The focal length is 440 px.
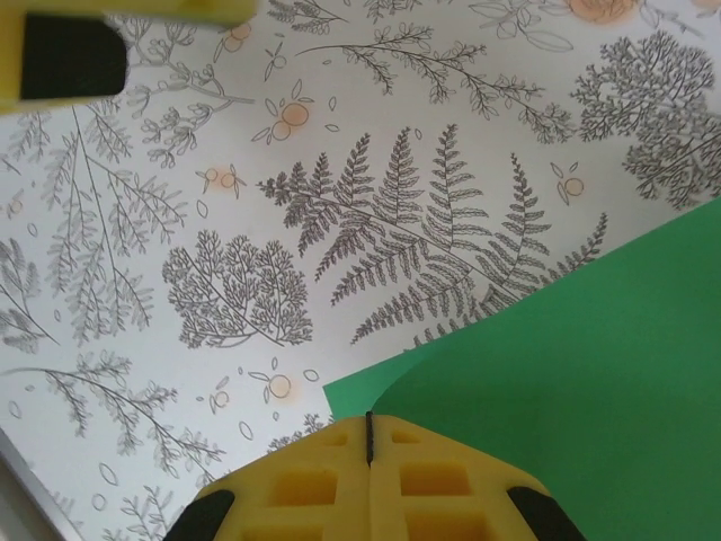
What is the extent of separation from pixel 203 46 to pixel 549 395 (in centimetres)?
22.5

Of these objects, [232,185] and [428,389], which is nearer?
[428,389]

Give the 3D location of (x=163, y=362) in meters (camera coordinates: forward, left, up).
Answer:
(0.190, 0.087, -0.040)

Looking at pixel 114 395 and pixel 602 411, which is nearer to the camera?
pixel 602 411

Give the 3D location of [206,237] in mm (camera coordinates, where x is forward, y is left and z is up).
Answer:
(199, 71, 15)

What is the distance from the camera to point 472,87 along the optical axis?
0.632 feet

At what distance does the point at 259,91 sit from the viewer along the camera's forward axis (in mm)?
210

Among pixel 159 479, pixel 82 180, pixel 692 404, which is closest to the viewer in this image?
pixel 692 404

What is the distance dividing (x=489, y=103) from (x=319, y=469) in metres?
0.171

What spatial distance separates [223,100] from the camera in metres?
0.212

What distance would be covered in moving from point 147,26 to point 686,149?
0.261 metres

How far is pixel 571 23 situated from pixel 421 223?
0.112 meters

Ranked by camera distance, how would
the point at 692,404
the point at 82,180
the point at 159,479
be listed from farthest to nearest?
1. the point at 82,180
2. the point at 159,479
3. the point at 692,404

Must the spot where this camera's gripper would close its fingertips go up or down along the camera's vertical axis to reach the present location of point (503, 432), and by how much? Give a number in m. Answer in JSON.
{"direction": "down", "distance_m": 0.022}

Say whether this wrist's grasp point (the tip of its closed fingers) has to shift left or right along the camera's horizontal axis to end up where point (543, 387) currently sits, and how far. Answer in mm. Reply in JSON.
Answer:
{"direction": "right", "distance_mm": 63}

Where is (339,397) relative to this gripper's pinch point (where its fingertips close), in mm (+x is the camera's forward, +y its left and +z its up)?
(78, 11, -14)

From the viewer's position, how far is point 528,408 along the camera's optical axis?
6.14 inches

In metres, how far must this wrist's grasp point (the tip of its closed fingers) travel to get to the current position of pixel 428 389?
0.074

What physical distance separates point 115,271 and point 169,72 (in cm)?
10.3

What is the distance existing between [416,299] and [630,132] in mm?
111

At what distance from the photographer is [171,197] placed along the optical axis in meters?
0.206

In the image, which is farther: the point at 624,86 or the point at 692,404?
the point at 624,86

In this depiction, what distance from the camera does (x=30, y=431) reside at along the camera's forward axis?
0.194m

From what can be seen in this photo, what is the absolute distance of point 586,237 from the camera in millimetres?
173

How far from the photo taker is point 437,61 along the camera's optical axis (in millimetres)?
198

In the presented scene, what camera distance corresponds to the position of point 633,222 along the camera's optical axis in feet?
0.560

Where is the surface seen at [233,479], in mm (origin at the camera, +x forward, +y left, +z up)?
(65, 19, -31)
